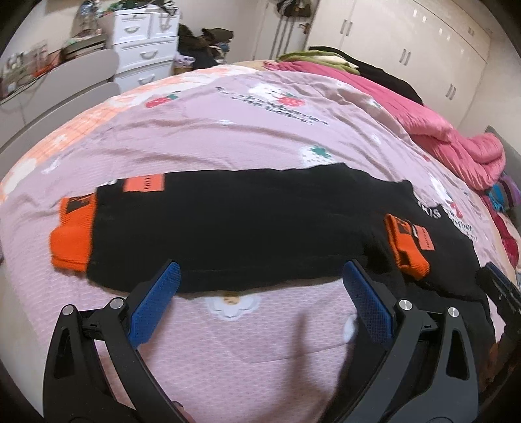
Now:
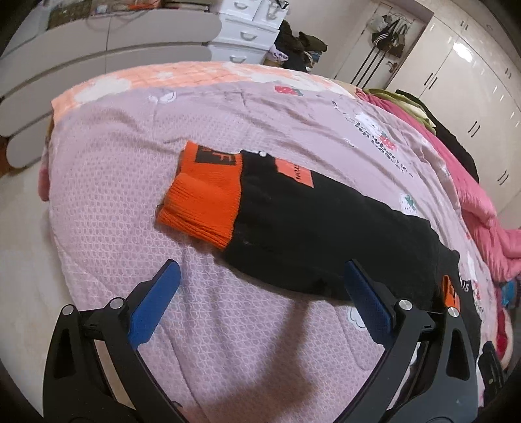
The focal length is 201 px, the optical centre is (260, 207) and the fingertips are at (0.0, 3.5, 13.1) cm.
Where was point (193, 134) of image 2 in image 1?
[69, 189]
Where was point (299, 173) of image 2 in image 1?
[150, 182]
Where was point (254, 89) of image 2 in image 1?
[125, 117]
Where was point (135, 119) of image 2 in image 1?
[33, 197]
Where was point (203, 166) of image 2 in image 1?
[71, 214]
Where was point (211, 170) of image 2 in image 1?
[76, 214]
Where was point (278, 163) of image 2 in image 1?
[128, 183]
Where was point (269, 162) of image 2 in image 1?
[118, 186]
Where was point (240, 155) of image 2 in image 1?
[96, 192]
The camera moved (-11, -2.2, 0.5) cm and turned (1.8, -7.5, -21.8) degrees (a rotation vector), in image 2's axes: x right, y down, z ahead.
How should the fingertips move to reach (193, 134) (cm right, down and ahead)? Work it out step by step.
Match in image 1: (69, 189)
Lens distortion: too large to triangulate
Depth ≈ 16.7 cm
Right of the camera ≈ -6.1 cm
Down from the camera ≈ -6.6 cm
Offset = (right, down, depth) − fingertips = (-6.1, -6.6, 16.7) − (0.0, 3.5, 13.1) = (-6.1, -10.1, 3.6) cm
Between the fingers? no
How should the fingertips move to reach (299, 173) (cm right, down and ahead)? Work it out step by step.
Match in image 1: (150, 182)
Lens distortion: too large to triangulate
Depth ≈ 19.1 cm
Right of the camera = (x − centre x) × depth ÷ focal length = (299 − 260) × 19.1 ÷ 201 = 3.7 cm
Down from the camera = (y − centre y) × depth ÷ focal length = (173 − 207) × 19.1 ÷ 201 = -3.2 cm
Offset = (right, down, depth) − fingertips = (3.7, -3.2, 19.1) − (0.0, 3.5, 13.1) = (3.7, -6.7, 6.0) cm
Between the fingers? no
